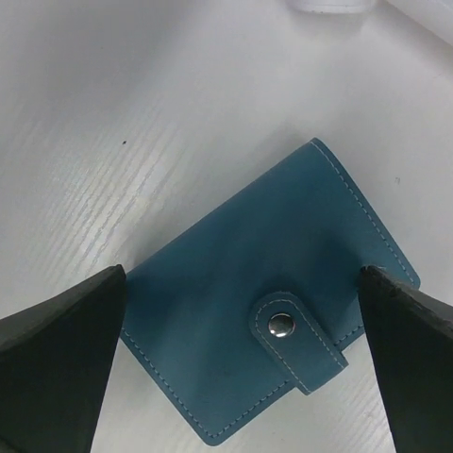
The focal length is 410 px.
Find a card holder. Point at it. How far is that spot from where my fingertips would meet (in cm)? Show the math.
Where the fingertips would meet: pixel (240, 274), depth: about 15.0 cm
Card holder: pixel (243, 325), depth: about 15.1 cm
Forward = object depth - fingertip depth = 15.1 - 15.0 = 0.1 cm
Right of the fingertips: about 0.1 cm
Down from the fingertips: about 1.9 cm
Straight-line distance = sqrt(forward^2 + right^2 + down^2) = sqrt(0.1^2 + 0.1^2 + 1.9^2) = 1.9 cm
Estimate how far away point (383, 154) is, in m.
0.170
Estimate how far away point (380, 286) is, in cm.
12.6
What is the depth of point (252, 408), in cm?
15.5
